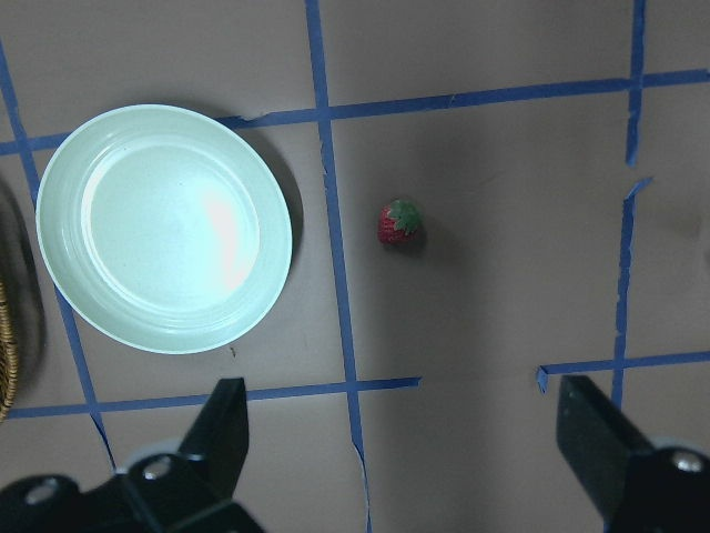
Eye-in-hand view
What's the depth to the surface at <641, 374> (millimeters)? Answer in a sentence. The depth of the surface at <641, 374> is 463 mm.
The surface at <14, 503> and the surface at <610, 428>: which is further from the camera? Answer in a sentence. Measured from the camera, the farther of the surface at <14, 503> and the surface at <610, 428> is the surface at <610, 428>.
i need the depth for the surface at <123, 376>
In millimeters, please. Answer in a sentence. The distance between the lens and the surface at <123, 376> is 462 mm.
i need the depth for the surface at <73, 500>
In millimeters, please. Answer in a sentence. The depth at the surface at <73, 500> is 95 mm.
